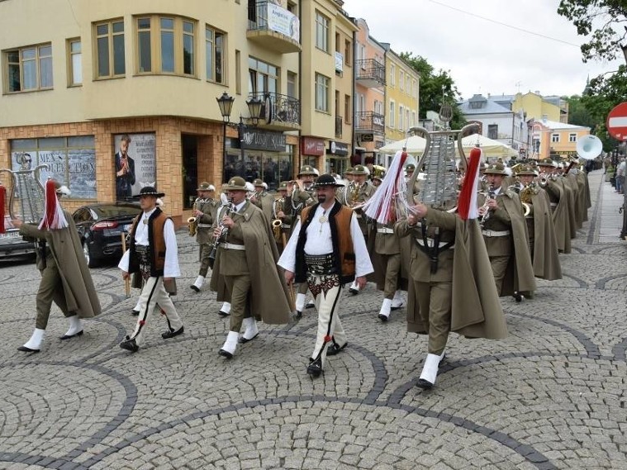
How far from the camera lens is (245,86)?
75.8ft

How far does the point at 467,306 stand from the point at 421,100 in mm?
52322

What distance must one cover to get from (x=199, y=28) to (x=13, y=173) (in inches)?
558

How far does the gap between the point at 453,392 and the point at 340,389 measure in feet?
3.20

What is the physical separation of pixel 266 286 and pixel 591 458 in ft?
11.5

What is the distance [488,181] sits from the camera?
773cm

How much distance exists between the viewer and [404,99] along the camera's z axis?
150 feet

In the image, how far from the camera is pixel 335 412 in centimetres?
471

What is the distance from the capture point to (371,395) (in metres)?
5.05

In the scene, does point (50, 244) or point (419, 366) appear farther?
point (50, 244)

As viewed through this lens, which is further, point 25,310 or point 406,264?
point 25,310

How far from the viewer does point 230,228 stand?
6.33m

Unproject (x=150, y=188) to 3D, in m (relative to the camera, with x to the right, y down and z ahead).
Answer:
(-1.86, -0.53, 6.61)

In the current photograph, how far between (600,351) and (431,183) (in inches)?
103

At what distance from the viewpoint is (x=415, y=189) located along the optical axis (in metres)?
7.80

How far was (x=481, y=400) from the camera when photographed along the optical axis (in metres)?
4.86

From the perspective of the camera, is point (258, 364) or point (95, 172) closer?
point (258, 364)

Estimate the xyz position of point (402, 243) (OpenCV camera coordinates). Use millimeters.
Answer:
(1176, 109, 7684)

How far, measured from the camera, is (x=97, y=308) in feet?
23.6

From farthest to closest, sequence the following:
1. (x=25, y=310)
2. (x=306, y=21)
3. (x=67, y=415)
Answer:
(x=306, y=21) > (x=25, y=310) > (x=67, y=415)

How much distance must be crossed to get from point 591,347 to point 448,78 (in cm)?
5191

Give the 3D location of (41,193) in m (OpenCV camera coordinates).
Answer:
(-3.42, -0.52, 7.26)

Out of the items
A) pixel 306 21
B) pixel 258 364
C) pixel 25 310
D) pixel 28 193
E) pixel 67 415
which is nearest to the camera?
pixel 67 415
